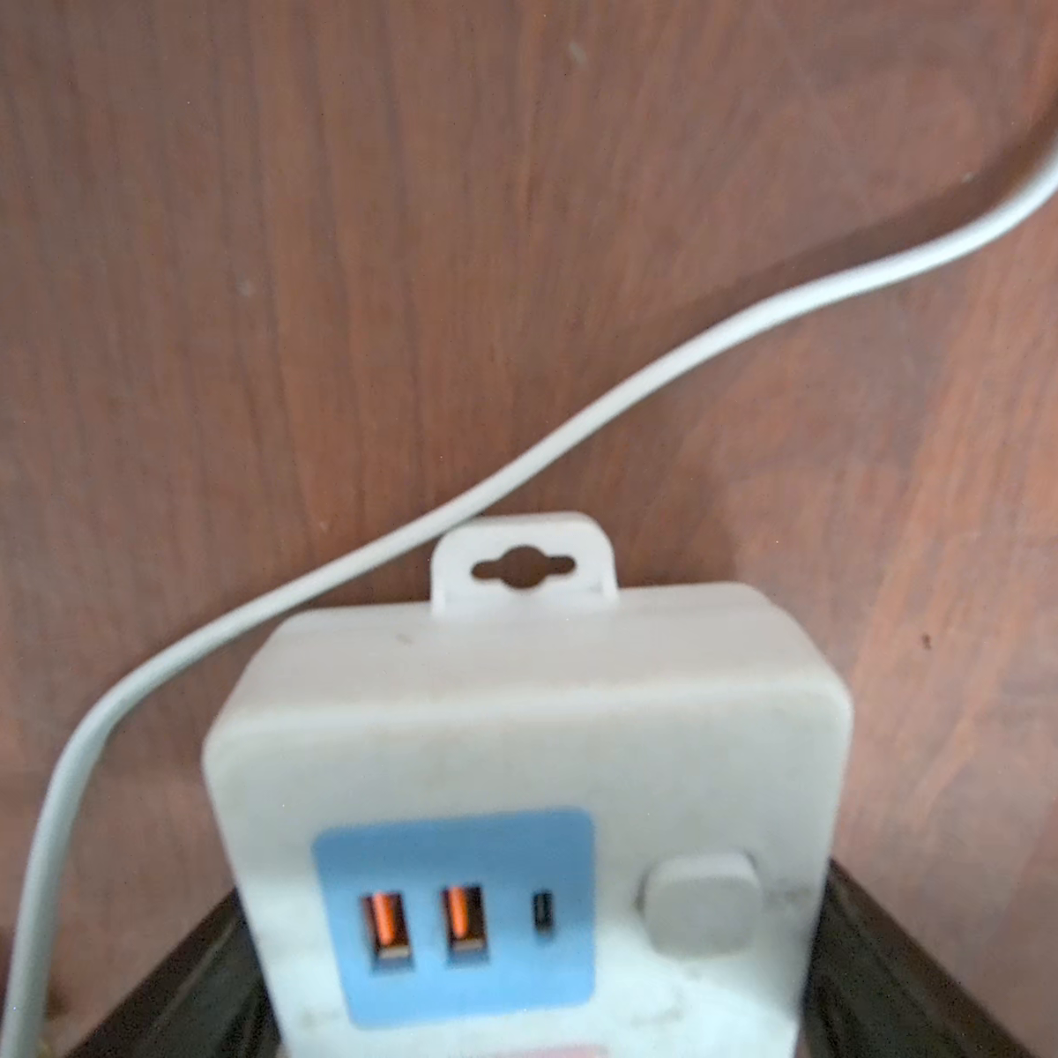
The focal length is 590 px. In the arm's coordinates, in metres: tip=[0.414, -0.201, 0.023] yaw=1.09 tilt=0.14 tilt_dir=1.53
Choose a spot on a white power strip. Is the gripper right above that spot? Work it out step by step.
White power strip: pixel (526, 787)
Where the gripper would land: (553, 867)
Offset right in the image ≈ -0.005 m
Offset up in the image ≈ 0.031 m
Image right, in the arm's axes = (cos(yaw), sin(yaw)) = (cos(1.09), sin(1.09)) = (0.462, 0.887)
Image up, in the arm's axes = (-sin(yaw), cos(yaw)) = (-0.887, 0.462)
Move = offset right × image right + offset up × image up = -0.005 × (0.462, 0.887) + 0.031 × (-0.887, 0.462) = (-0.030, 0.010) m
Goal = tip + move = (0.414, -0.201) + (-0.030, 0.010) = (0.384, -0.191) m
Distance to move = √((-0.030)² + 0.010²) = 0.032 m
Lined up (within 0.02 m)? 0.032 ≥ 0.02, so no
